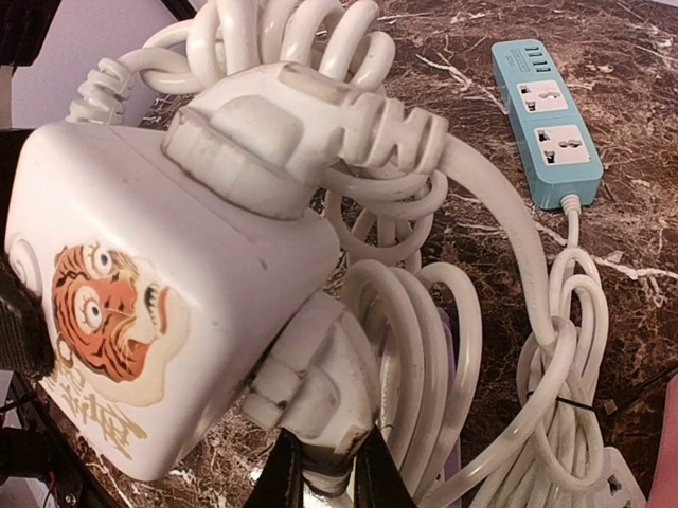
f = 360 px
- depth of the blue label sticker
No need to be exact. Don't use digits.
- not in frame
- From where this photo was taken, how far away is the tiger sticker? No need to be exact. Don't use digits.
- five centimetres
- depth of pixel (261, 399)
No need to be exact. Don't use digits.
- six centimetres
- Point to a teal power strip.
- (546, 122)
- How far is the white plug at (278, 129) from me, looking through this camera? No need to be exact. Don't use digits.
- six centimetres
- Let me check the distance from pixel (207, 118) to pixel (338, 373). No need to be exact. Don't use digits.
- six centimetres
